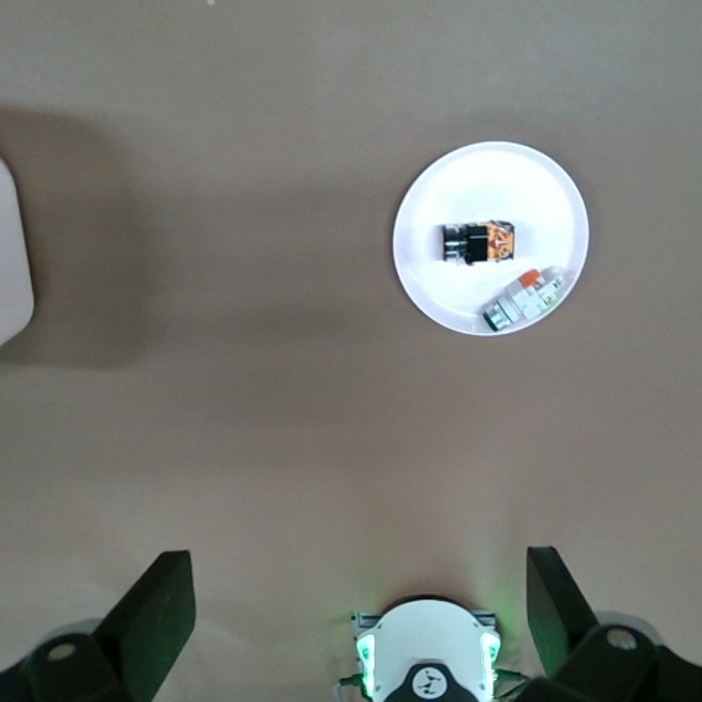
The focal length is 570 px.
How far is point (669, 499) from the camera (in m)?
0.66
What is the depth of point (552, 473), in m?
0.65
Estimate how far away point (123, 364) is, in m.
0.61
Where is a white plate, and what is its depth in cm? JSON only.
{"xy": [483, 182], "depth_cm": 52.7}
